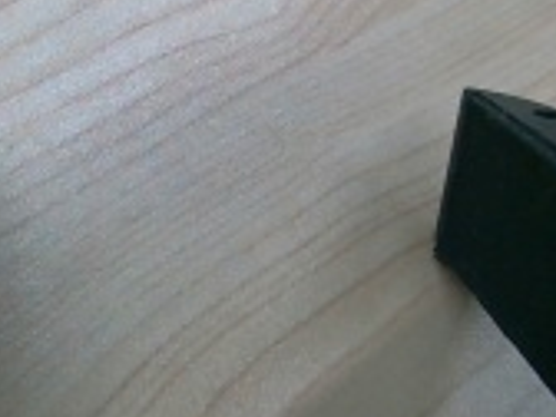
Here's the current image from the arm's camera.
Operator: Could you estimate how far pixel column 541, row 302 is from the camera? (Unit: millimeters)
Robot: Roughly 86mm.
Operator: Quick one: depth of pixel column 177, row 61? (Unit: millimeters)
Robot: Roughly 115mm.
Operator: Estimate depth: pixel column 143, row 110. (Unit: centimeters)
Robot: Roughly 11.1cm.
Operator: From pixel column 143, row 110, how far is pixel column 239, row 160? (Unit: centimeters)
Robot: Roughly 1.7cm.
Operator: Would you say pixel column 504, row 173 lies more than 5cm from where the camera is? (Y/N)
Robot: Y.
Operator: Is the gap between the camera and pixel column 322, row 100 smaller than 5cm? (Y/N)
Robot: N.
